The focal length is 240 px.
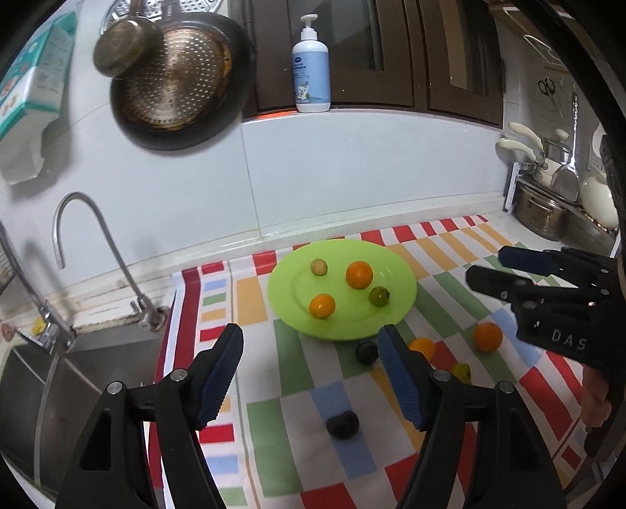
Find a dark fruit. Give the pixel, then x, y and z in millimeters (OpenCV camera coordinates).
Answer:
(342,424), at (29, 142, 181)

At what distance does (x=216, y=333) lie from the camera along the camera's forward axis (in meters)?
0.31

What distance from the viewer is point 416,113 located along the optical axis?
389 millimetres

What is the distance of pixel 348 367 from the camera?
25.5 cm

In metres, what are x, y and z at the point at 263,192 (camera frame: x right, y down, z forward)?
(-0.078, -0.123, 0.380)

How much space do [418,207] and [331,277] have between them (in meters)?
0.27

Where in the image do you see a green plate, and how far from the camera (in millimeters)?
(399, 298), 315 millimeters

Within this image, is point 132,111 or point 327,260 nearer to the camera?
point 132,111

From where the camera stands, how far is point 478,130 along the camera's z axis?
408mm

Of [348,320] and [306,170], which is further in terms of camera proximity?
[306,170]

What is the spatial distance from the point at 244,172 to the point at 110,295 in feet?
1.23

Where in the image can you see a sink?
[47, 392]

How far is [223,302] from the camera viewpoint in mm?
360

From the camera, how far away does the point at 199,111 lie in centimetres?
24.4

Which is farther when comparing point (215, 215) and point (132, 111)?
point (215, 215)

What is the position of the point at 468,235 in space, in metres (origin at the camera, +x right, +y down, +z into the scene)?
(0.362, -0.071, 0.460)

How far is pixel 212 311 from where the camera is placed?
0.34 meters

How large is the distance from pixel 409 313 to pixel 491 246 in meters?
0.30

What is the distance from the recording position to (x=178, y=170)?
0.31 meters

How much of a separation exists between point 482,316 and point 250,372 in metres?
0.33

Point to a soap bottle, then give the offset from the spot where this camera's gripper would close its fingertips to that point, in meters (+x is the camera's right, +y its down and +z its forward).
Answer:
(311,67), offset (0.002, -0.345, 0.150)
